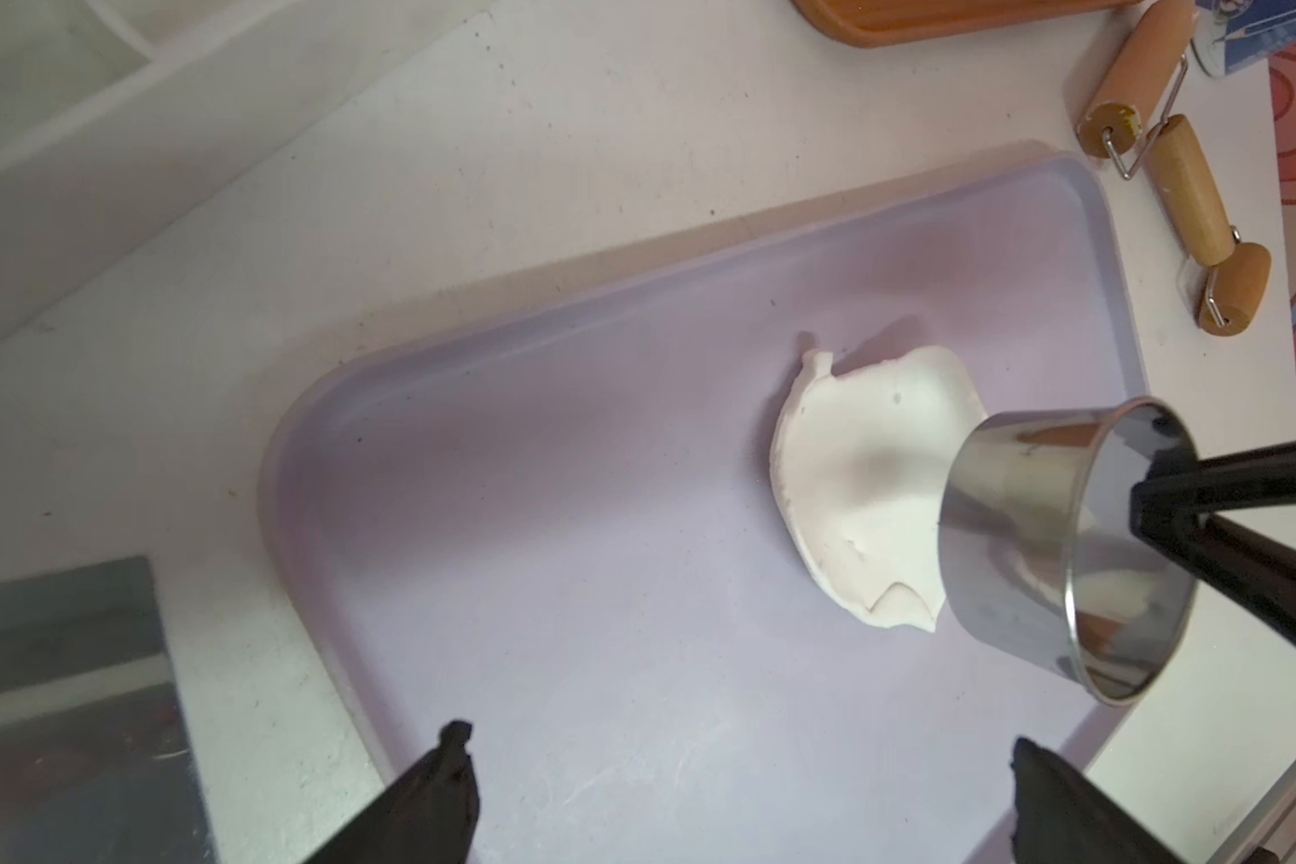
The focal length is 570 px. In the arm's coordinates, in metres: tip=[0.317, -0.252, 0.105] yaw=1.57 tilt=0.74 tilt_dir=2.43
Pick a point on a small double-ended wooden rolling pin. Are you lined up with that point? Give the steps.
Small double-ended wooden rolling pin: pixel (1171, 158)
Going straight down, the gripper lands at: (584, 658)
Gap right in the image ≈ 0.332 m
Gap up in the image ≈ 0.227 m
Image right, in the arm's axes = (cos(yaw), sin(yaw)) = (cos(1.57), sin(1.57)) = (0.001, 1.000)
Image up, in the arm's axes = (-sin(yaw), cos(yaw)) = (-1.000, 0.001)
Move = gap right × image right + gap up × image up = 0.332 × (0.001, 1.000) + 0.227 × (-1.000, 0.001) = (-0.227, 0.332) m
New position = tip + move = (0.317, -0.252) + (-0.227, 0.332) = (0.090, 0.080) m
Length of the move = √((-0.227)² + 0.332²) = 0.402 m
Lined up (within 0.02 m)? 0.402 ≥ 0.02, so no
